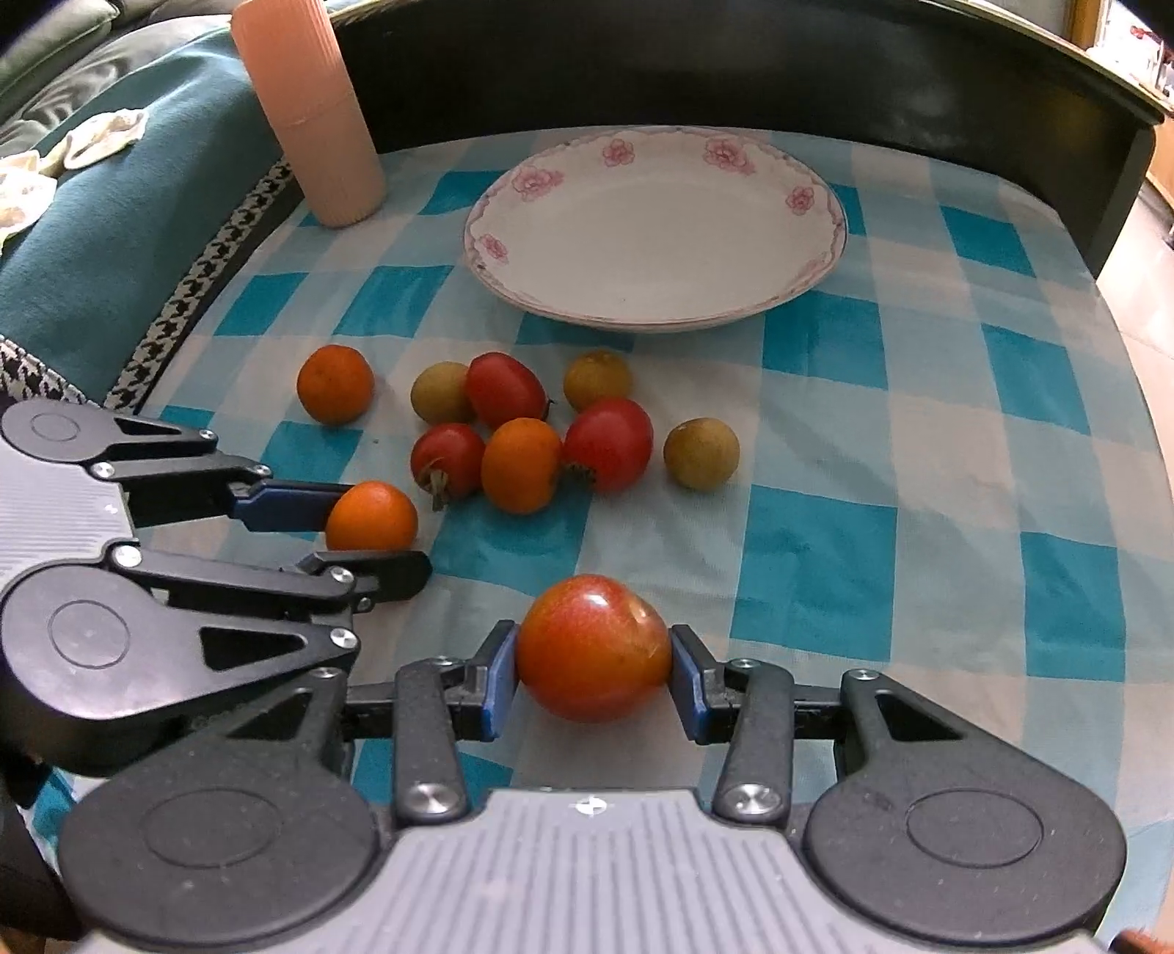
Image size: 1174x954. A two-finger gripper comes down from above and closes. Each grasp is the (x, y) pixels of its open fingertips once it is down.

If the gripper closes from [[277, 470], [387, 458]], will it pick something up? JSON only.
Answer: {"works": false, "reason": "misses"}

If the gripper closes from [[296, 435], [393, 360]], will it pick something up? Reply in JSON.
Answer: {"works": true}

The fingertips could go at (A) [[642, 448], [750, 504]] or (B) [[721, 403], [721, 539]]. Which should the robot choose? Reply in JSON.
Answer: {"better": "B", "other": "blocked"}

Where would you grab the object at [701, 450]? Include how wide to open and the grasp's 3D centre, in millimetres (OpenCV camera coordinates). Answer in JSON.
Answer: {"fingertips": [[690, 396], [707, 549]], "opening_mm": 64, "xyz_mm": [39, -16, 190]}

